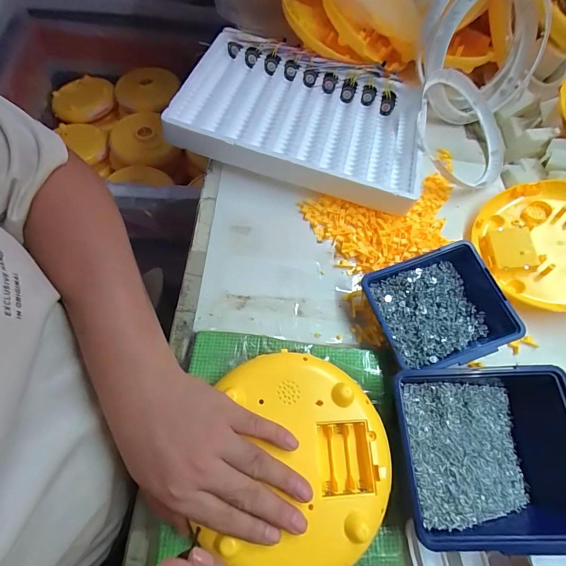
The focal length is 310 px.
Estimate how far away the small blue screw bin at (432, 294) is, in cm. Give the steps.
Endpoints: (385, 340), (499, 286)
Physical size ≈ 14.3 cm
Size in the image = √((499 - 385)² + (340 - 286)²) = 126 px
Depth = focal length × physical size / size in the image = 310 × 14.3 / 126 = 35.2 cm
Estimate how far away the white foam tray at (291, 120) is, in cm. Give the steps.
Endpoints: (170, 101), (422, 177)
Physical size ≈ 38.5 cm
Size in the image = √((422 - 170)² + (177 - 101)²) = 263 px
Depth = focal length × physical size / size in the image = 310 × 38.5 / 263 = 45.4 cm
